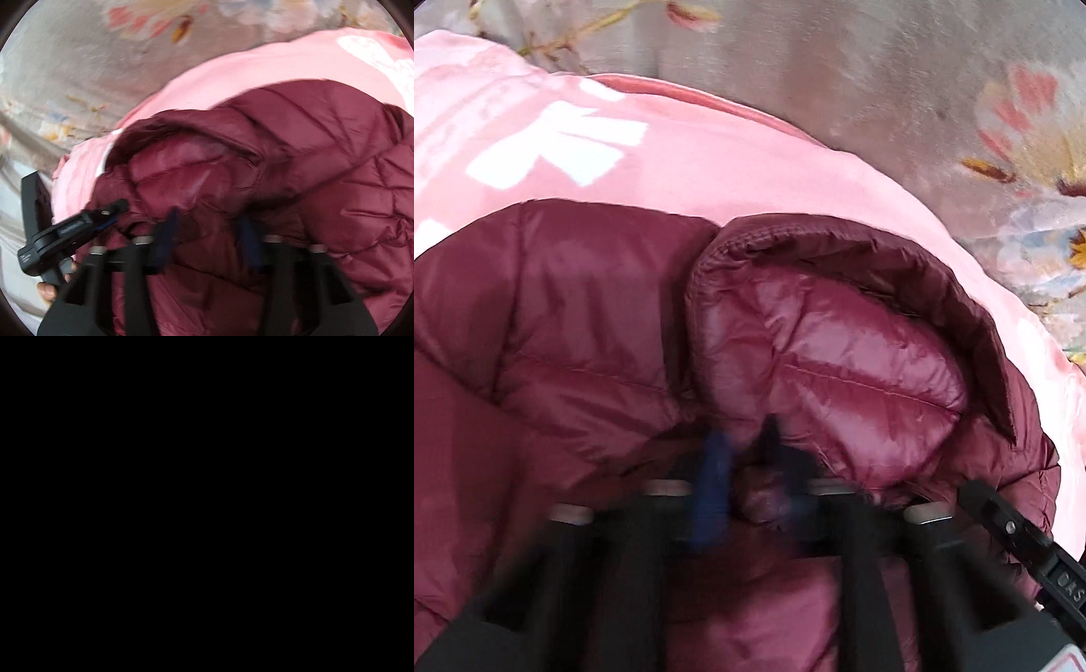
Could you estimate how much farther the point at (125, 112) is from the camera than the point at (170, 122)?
8.1 inches

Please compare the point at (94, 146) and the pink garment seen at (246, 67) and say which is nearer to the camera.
the pink garment seen at (246, 67)

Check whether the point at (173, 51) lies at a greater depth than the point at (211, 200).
yes

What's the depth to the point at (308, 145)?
3.6 inches

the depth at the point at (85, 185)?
13.3 inches

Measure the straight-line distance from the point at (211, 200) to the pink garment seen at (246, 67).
7.2 inches

